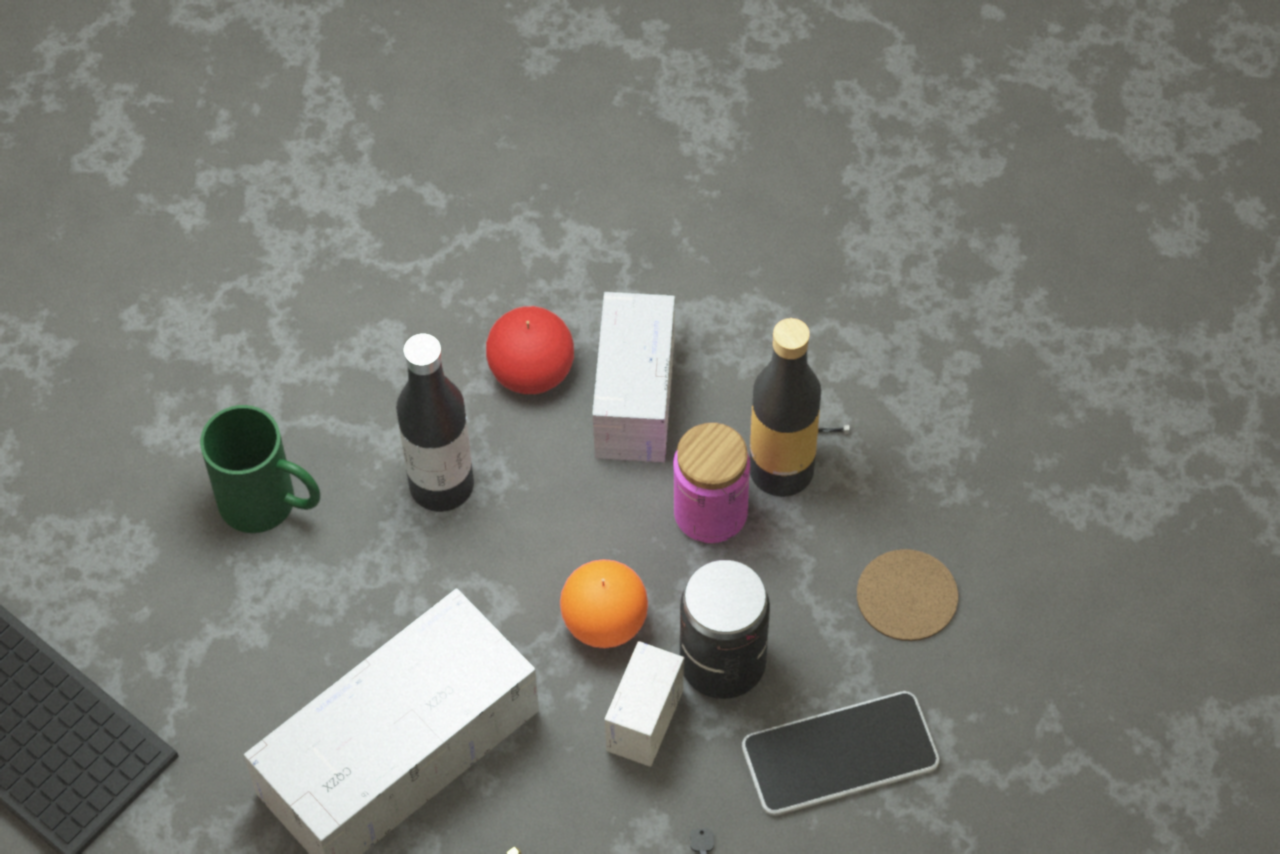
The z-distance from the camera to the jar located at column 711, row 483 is 8 ft.
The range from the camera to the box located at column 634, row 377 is 8 ft.
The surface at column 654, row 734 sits 8 ft from the camera.
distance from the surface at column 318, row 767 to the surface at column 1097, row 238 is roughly 3 ft
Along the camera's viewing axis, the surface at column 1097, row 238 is 9 ft out.
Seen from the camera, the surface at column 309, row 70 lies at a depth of 9 ft.
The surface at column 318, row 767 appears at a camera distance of 8 ft.
